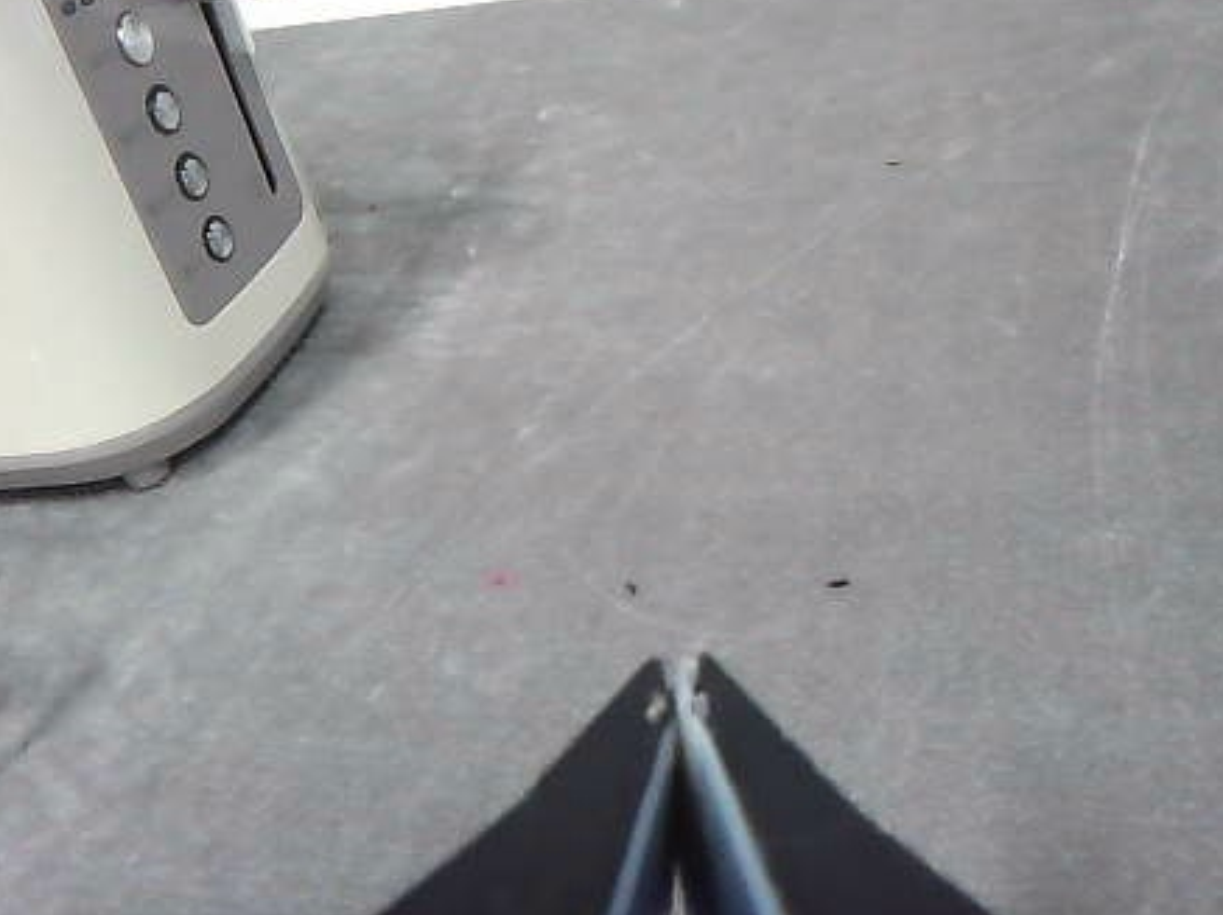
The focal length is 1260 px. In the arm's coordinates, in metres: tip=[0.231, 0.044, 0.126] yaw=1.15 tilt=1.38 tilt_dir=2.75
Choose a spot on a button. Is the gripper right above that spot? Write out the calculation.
Button: at (135, 37)
Spot straight below the gripper: below the picture
Error right in the picture ≈ -0.152 m
Error up in the picture ≈ 0.269 m
Picture right, in the arm's axes = (cos(yaw), sin(yaw)) = (cos(1.15), sin(1.15)) = (0.408, 0.913)
Picture up, in the arm's axes = (-sin(yaw), cos(yaw)) = (-0.913, 0.408)
Move = error right · picture right + error up · picture up = -0.152 · (0.408, 0.913) + 0.269 · (-0.913, 0.408) = (-0.308, -0.029) m
New position = tip + move = (0.231, 0.044) + (-0.308, -0.029) = (-0.077, 0.015) m
Length of the move = √((-0.308)² + (-0.029)²) = 0.309 m
Lined up (within 0.02 m)? 0.309 ≥ 0.02, so no
